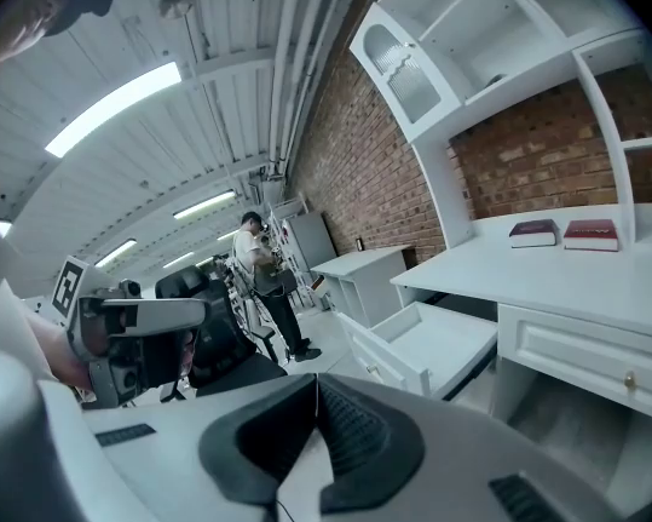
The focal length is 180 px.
Give the 3D distance separating the drawer at [427, 338] and the surface at [189, 206].
=> 398 cm.
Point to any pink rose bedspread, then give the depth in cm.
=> I don't see the pink rose bedspread anywhere in the frame.
Estimate the true distance between the surface at [218, 237] and the surface at [304, 168].
=> 259 cm.
